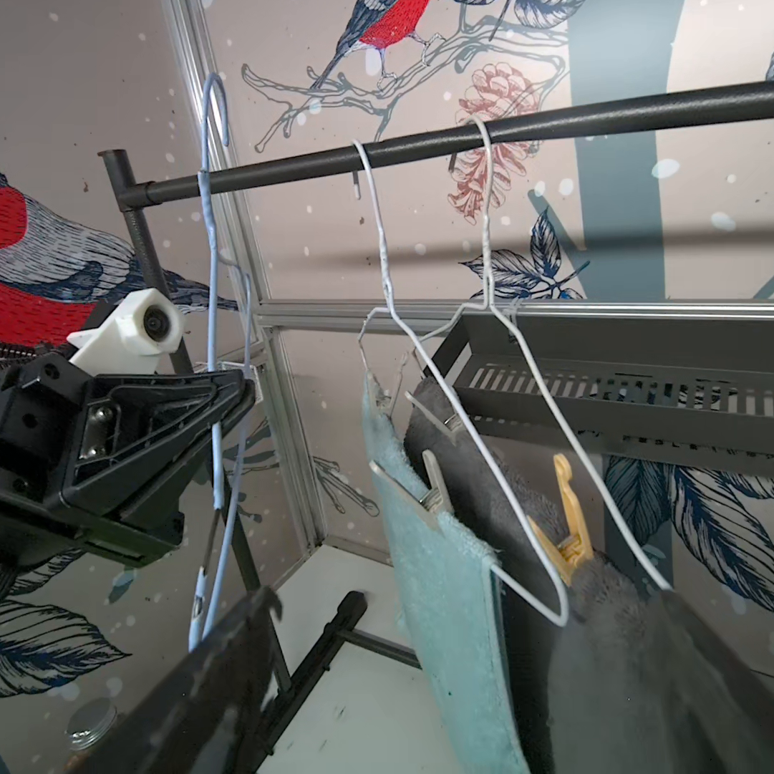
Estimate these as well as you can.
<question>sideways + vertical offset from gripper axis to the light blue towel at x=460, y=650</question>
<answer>0.1 centimeters to the left / 23.8 centimeters down.</answer>
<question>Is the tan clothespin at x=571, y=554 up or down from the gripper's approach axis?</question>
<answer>Down.</answer>
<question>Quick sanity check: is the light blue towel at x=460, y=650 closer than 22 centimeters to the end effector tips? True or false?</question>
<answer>False.</answer>
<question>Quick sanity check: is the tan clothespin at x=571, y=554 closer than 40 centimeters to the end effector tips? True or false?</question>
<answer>True.</answer>
